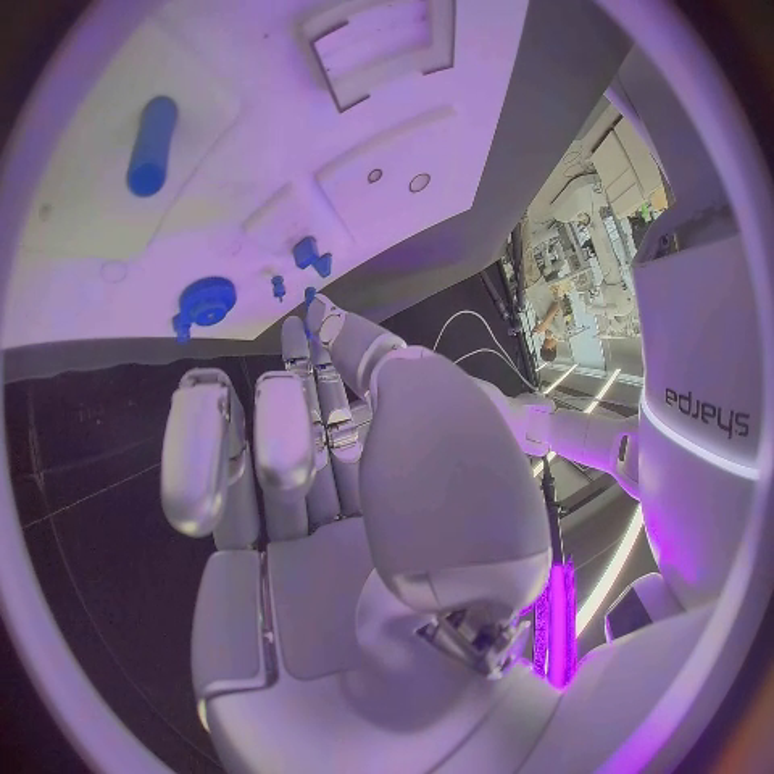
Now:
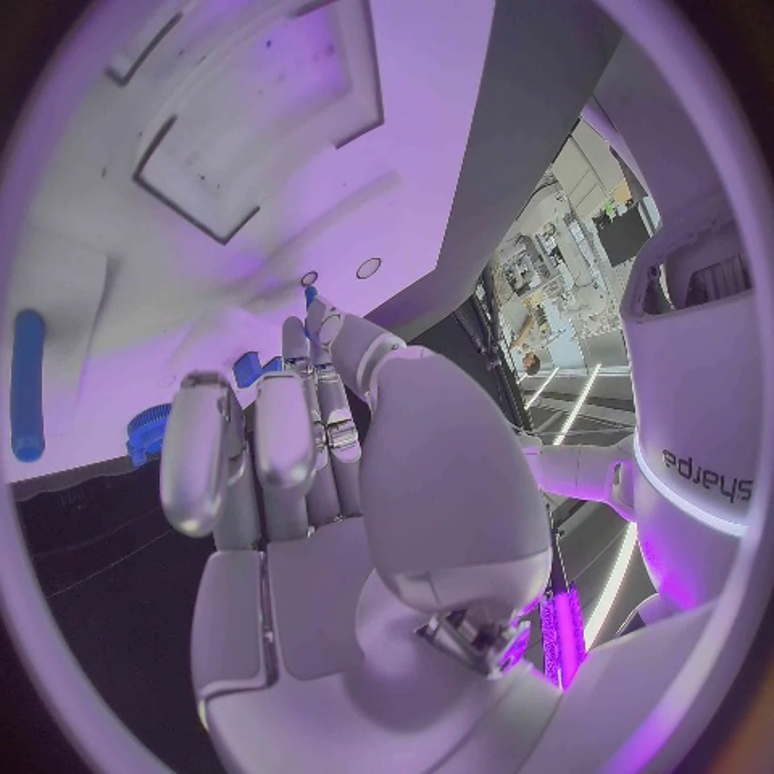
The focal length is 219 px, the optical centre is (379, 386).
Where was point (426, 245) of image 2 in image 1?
[467, 180]
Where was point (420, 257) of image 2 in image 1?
[458, 191]
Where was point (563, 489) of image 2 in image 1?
[570, 453]
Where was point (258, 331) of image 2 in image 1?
[324, 215]
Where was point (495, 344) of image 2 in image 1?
[519, 311]
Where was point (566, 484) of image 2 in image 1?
[573, 448]
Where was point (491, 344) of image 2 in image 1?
[514, 310]
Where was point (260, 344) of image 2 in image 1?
[321, 231]
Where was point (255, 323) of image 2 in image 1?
[324, 205]
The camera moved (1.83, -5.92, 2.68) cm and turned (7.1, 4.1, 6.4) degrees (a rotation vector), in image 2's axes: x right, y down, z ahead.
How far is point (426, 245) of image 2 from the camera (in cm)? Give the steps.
Same point in image 1: (467, 180)
Lens distortion: too large to triangulate
Estimated depth ≈ 19.5 cm
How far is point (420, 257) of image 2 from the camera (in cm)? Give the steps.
Same point in image 1: (458, 191)
Lens distortion: too large to triangulate
Estimated depth ≈ 20.9 cm
